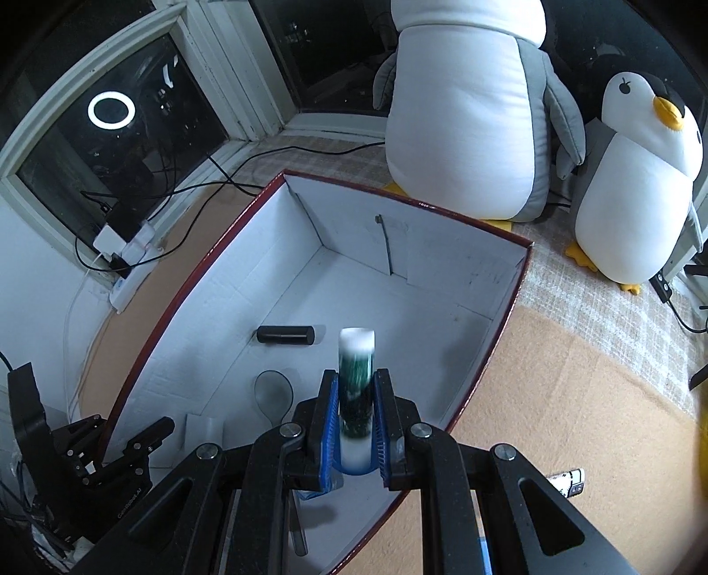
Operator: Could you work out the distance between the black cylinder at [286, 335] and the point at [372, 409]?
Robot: Roughly 0.135 m.
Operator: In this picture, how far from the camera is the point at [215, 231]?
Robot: Roughly 0.349 m.
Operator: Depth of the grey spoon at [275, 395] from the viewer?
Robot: Roughly 0.211 m.
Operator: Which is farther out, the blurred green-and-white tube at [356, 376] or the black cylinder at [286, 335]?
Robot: The black cylinder.
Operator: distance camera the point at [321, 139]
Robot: Roughly 0.398 m.
